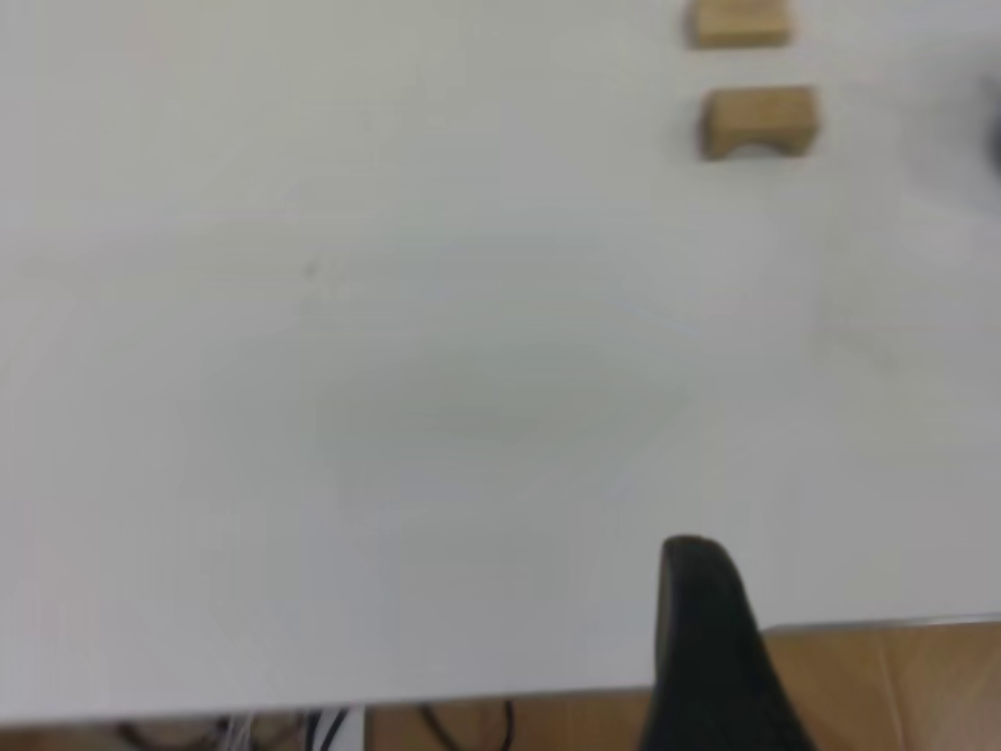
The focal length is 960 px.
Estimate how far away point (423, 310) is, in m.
0.519
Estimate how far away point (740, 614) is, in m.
0.105
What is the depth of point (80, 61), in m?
0.587
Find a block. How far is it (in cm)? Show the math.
Location: (776, 116)
Edge pixels: (705, 124), (819, 120)
Size in the image = √((819 − 705)² + (124 − 120)²) = 114 px
True size ≈ 6.1 cm
Distance from the camera = focal length × true size ÷ size in the image = 960 × 6.1 ÷ 114 = 51.4 cm
